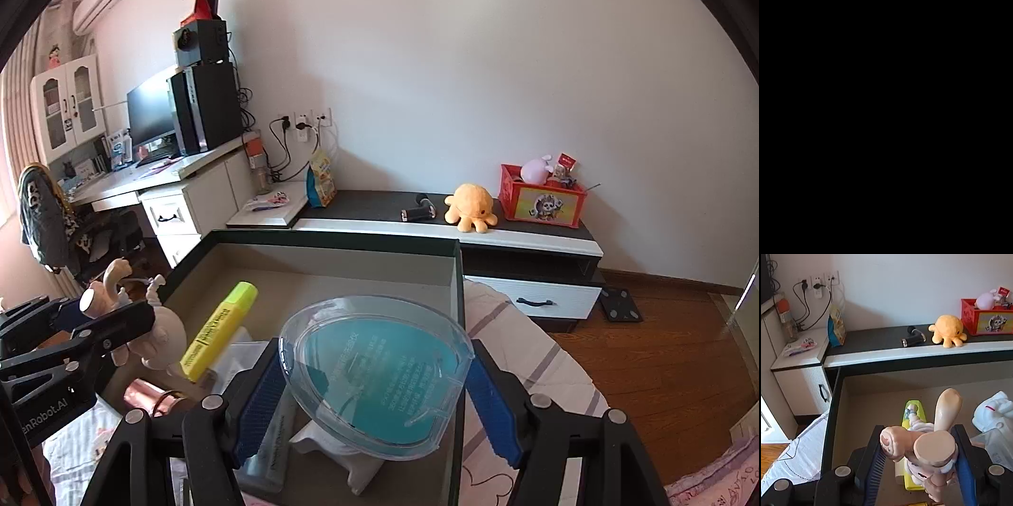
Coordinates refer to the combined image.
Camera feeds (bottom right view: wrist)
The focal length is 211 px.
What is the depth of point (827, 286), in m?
1.056
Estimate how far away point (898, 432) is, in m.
0.099
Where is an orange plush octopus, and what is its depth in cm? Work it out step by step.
Position in the image: (949, 331)
Edge pixels: (942, 315), (951, 347)
Size in pixels = √((951 − 942)² + (347 − 315)²) = 33 px
Physical size ≈ 17.3 cm
Depth = focal length × physical size ÷ size in pixels = 211 × 17.3 ÷ 33 = 110.6 cm
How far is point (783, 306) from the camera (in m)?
0.966
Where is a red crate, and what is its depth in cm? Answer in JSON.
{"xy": [990, 317], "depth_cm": 111.8}
